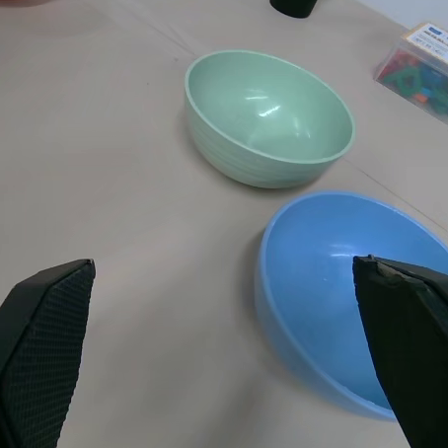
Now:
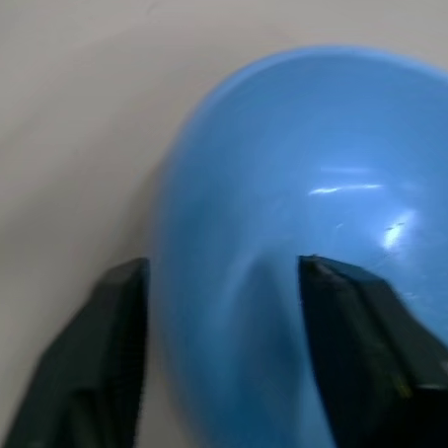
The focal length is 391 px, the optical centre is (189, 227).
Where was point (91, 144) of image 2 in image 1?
[230, 193]
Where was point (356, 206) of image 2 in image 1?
[366, 242]
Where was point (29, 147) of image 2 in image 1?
[201, 190]
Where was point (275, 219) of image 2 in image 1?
[317, 238]
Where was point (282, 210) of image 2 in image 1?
[321, 235]
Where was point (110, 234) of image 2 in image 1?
[234, 234]
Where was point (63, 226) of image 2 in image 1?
[213, 227]
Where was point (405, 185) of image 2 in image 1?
[396, 236]
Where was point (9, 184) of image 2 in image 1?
[192, 204]
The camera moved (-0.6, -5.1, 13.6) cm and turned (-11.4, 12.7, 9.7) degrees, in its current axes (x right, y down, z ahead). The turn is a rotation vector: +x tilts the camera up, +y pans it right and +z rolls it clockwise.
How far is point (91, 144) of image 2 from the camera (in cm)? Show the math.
Same point in image 1: (230, 193)
Lens distortion: small
Without the rotation = (230, 193) rotated by (11.4, -12.7, -9.7) degrees = (130, 113)
Parallax in x = 130 - 91 = 39 px
Pixels from centre = 130 - 189 = -59 px
Depth = (focal length * move right - pixels from centre * move ahead) / parallax = (391 * (-0.6) - (-59) * 13.6) / 39 = (-234.6 - (-802.4)) / 39 = 567.8 / 39 = 14.6 cm
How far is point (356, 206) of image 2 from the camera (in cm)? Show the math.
Same point in image 1: (366, 242)
Lens distortion: small
Without the rotation = (366, 242) rotated by (11.4, -12.7, -9.7) degrees = (266, 144)
Parallax in x = 266 - 356 = -90 px
Pixels from centre = 266 - 189 = 77 px
Depth = (focal length * move right - pixels from centre * move ahead) / parallax = (391 * (-0.6) - 77 * 13.6) / (-90) = (-234.6 - 1047.2) / (-90) = -1281.8 / (-90) = 14.2 cm
